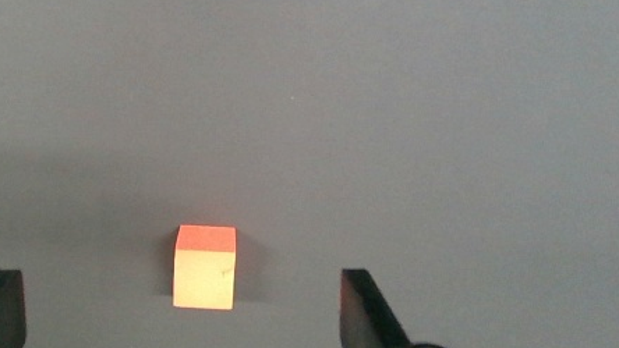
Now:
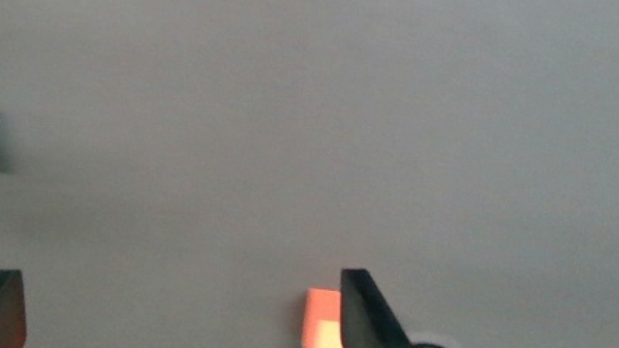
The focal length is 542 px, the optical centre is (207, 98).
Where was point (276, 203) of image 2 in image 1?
[139, 146]
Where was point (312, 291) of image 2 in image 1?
[181, 228]
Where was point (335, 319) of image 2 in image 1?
[191, 249]
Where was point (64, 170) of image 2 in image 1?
out of view
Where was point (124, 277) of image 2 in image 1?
[4, 225]
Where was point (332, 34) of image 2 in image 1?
out of view
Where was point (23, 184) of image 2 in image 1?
out of view
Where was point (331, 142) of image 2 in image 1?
[184, 84]
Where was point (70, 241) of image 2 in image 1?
out of view
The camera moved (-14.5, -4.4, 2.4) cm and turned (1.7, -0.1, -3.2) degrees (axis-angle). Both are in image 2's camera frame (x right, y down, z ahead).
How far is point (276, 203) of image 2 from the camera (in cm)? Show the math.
In image 1: (139, 146)
Lens distortion: small
Without the rotation = (139, 146) rotated by (-1.7, 0.1, 3.2) degrees = (137, 158)
Parallax in x = 137 - 276 = -139 px
Pixels from centre = 137 - 207 = -70 px
Depth = (focal length * move right - pixels from centre * move ahead) / parallax = (542 * (-14.5) - (-70) * 2.4) / (-139) = (-7859 - (-168)) / (-139) = -7691 / (-139) = 55.3 cm
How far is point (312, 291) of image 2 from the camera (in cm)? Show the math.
In image 1: (181, 228)
Lens distortion: small
Without the rotation = (181, 228) rotated by (-1.7, 0.1, 3.2) degrees = (174, 243)
Parallax in x = 174 - 312 = -138 px
Pixels from centre = 174 - 207 = -33 px
Depth = (focal length * move right - pixels from centre * move ahead) / parallax = (542 * (-14.5) - (-33) * 2.4) / (-138) = (-7859 - (-79.2)) / (-138) = -7779.8 / (-138) = 56.4 cm
